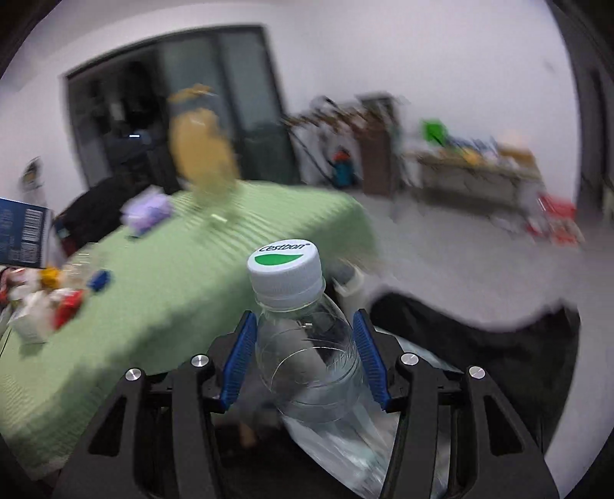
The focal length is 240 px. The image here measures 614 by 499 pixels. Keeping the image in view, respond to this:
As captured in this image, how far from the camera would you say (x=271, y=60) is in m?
2.029

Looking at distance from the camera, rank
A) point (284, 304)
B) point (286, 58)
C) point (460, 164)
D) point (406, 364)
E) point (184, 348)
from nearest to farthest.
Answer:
1. point (406, 364)
2. point (284, 304)
3. point (184, 348)
4. point (460, 164)
5. point (286, 58)

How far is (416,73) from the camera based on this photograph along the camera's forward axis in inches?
57.40

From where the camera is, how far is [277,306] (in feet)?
0.303

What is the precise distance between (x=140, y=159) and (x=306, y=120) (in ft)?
8.610

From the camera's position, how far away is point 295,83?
90.95 inches

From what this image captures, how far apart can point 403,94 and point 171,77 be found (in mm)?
2208

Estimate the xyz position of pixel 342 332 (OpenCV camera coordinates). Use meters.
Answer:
(0.017, 0.036, 0.105)

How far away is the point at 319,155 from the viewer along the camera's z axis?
283.0 centimetres

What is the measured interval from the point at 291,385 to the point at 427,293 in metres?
1.194

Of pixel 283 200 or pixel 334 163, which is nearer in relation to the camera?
pixel 283 200

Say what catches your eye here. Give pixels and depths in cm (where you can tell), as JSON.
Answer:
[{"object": "blue lid", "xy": [99, 279]}, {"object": "clear plastic bottle", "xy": [307, 346]}, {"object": "black trash bag", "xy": [480, 346], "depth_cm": 34.2}, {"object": "green table", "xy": [184, 276], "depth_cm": 26.9}]

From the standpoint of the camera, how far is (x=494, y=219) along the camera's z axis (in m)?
1.426

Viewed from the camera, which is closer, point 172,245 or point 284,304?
point 284,304

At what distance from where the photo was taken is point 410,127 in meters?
1.844

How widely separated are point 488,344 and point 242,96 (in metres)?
2.752

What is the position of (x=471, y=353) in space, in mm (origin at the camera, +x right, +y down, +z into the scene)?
(330, 194, 353)

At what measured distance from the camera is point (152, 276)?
29.2 centimetres
